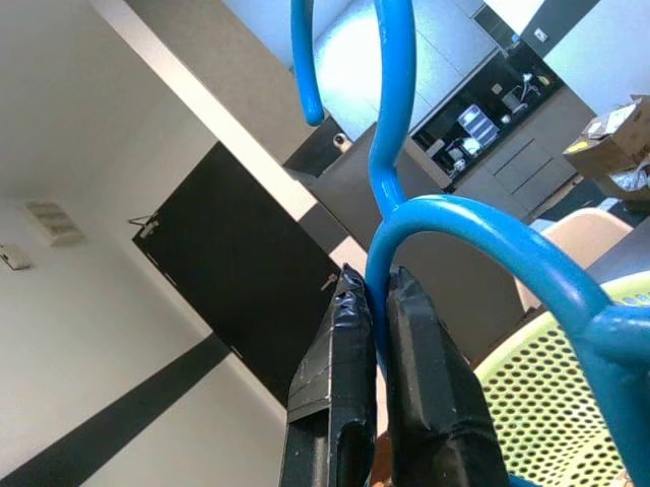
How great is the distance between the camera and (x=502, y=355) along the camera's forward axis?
1.157 feet

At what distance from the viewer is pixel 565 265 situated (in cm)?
6.3

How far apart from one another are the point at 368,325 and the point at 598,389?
0.127ft

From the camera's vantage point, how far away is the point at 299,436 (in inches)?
2.66

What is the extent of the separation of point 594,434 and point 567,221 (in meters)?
0.60

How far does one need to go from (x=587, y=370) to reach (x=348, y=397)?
3.7 cm

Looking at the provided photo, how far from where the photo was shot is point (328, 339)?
76 mm

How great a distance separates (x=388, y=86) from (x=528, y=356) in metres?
0.33

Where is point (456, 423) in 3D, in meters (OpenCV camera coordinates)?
(0.019, 0.027, 0.062)

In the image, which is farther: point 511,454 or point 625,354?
point 511,454

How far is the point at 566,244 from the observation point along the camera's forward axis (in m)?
0.83

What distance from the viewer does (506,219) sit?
2.61 inches

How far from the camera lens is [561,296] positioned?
0.204 feet

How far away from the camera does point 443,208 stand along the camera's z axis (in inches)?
2.80

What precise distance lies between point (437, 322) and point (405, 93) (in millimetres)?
47

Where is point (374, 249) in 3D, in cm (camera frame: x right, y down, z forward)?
(1.0, 0.2, 9.2)

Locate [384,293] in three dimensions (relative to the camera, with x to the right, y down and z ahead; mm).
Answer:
(13, 12, 95)

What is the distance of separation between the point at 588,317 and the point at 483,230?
0.77 inches

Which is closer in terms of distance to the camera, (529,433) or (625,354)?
(625,354)

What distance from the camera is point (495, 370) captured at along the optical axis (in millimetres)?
356

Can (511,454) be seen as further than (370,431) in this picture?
Yes
